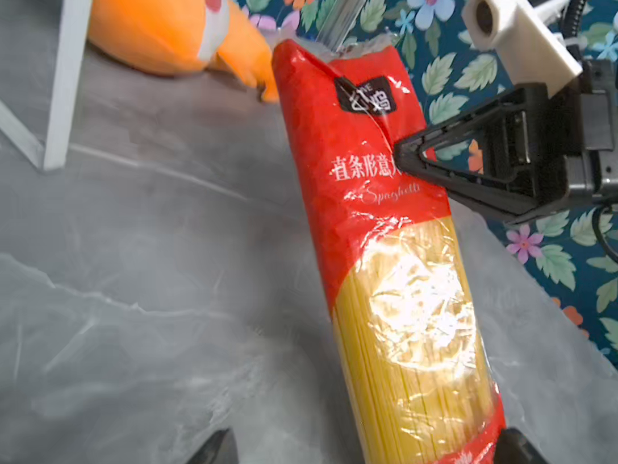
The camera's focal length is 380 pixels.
What distance is point x=328, y=230 from the camera at? A rough figure will do.
Answer: The depth is 20 centimetres.
Camera-to-point x=40, y=314 range? A rough figure will do.
Answer: Around 20 centimetres.
Distance of point x=61, y=314 from the lens? A rough figure will do.
Answer: Looks like 21 centimetres.
How far do you reckon point x=325, y=165 is from point x=328, y=230? A rough figure will do.
Answer: Looks like 3 centimetres.
Tell me: point x=437, y=234 or point x=255, y=322, which is nearer the camera?
Answer: The nearer one is point x=437, y=234.
How far off is point x=325, y=165 from whoever took this picture? A rough figure will do.
Answer: Maybe 21 centimetres.
Estimate the camera's range to point x=494, y=16. A rough figure will do.
Answer: Roughly 21 centimetres from the viewpoint.
